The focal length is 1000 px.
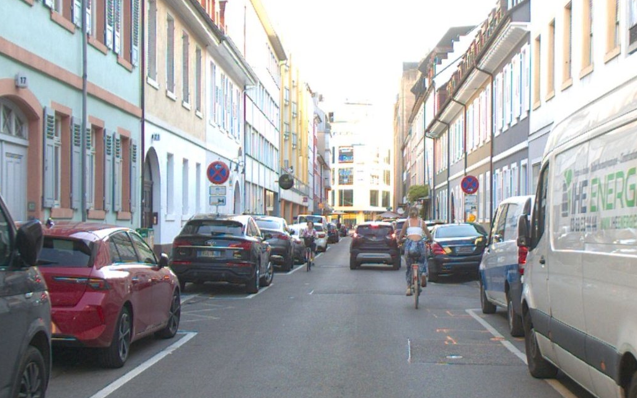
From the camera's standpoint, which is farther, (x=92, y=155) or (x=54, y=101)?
(x=92, y=155)

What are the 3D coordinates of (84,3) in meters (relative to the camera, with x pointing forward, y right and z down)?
(21.39, -4.84, -3.87)

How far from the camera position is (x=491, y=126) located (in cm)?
4418

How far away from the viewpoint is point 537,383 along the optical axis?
9.59 m

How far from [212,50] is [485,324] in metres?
25.3

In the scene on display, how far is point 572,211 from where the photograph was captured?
7.71m

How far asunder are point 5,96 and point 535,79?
67.7 ft

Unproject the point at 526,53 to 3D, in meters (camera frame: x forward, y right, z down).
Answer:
(34.58, 7.24, -4.82)

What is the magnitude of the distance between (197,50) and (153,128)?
8734 millimetres

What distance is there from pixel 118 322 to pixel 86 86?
1177cm

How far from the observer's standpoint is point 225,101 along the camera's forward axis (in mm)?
43275

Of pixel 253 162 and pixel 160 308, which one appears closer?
pixel 160 308

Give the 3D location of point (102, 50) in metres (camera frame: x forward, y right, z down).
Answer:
(22.86, -4.79, -3.15)

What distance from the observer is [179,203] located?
32.3 meters

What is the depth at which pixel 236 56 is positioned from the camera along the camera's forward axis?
4172cm

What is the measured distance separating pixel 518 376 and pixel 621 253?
410cm

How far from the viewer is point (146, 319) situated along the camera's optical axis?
1152 cm

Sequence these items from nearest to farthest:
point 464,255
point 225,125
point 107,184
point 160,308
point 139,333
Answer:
1. point 139,333
2. point 160,308
3. point 107,184
4. point 464,255
5. point 225,125

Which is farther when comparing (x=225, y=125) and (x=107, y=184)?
(x=225, y=125)

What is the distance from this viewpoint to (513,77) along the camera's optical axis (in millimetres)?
37967

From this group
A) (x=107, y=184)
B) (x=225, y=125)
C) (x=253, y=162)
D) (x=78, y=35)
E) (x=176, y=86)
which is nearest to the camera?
(x=78, y=35)

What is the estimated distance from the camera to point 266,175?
60.9m

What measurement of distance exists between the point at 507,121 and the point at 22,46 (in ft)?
84.8
